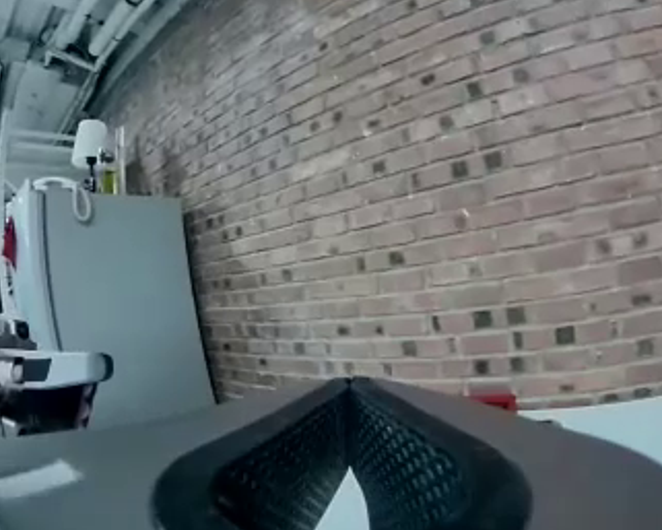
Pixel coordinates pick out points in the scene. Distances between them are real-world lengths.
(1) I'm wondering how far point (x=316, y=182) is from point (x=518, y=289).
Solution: About 59.7 centimeters
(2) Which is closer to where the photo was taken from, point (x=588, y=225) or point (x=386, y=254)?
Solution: Point (x=588, y=225)
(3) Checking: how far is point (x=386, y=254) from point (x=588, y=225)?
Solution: About 47.4 centimeters
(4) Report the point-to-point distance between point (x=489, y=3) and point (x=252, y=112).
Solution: About 78.8 centimeters
